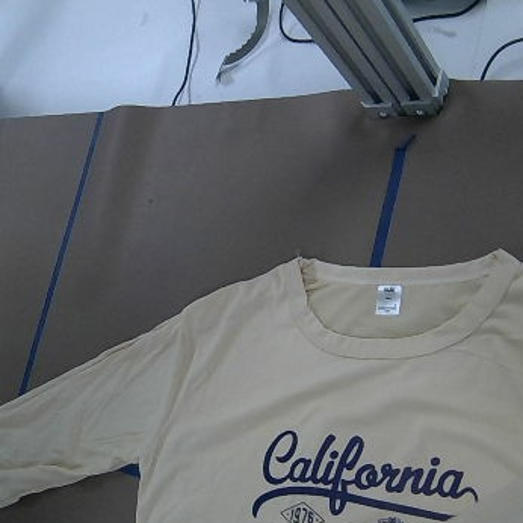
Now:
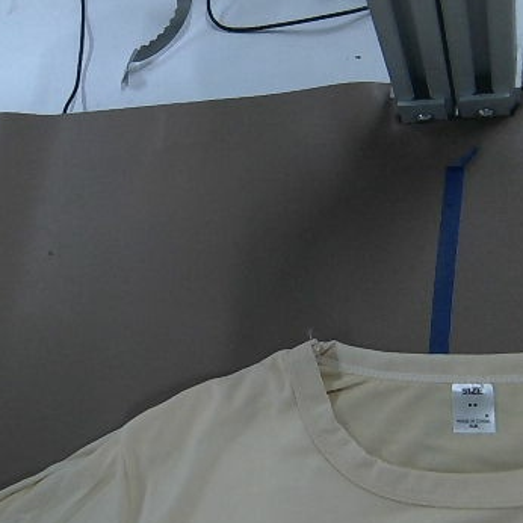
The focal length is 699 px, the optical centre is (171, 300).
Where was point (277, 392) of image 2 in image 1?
[277, 290]
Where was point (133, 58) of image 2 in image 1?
[225, 62]
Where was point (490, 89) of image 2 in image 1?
[418, 98]
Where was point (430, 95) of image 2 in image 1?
[383, 101]
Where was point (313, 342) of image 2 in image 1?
[299, 259]
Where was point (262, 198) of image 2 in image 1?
[283, 166]
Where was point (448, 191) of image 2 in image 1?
[394, 163]
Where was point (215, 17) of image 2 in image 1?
[285, 31]
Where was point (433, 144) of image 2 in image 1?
[390, 132]
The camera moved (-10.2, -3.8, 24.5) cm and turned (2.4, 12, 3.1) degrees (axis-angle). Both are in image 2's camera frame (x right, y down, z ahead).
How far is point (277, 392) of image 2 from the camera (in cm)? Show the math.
In image 1: (277, 290)
Lens distortion: small
Without the rotation = (277, 290) rotated by (-2.4, -12, -3.1) degrees = (130, 318)
Parallax in x = 130 - 277 = -147 px
Pixels from centre = 130 - 171 = -41 px
Depth = (focal length * move right - pixels from centre * move ahead) / parallax = (699 * (-10.2) - (-41) * 24.5) / (-147) = (-7129.8 - (-1004.5)) / (-147) = -6125.3 / (-147) = 41.7 cm
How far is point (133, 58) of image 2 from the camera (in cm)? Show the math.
In image 1: (225, 62)
Lens distortion: small
Without the rotation = (225, 62) rotated by (-2.4, -12, -3.1) degrees = (66, 94)
Parallax in x = 66 - 133 = -67 px
Pixels from centre = 66 - 171 = -105 px
Depth = (focal length * move right - pixels from centre * move ahead) / parallax = (699 * (-10.2) - (-105) * 24.5) / (-67) = (-7129.8 - (-2572.5)) / (-67) = -4557.3 / (-67) = 68.0 cm
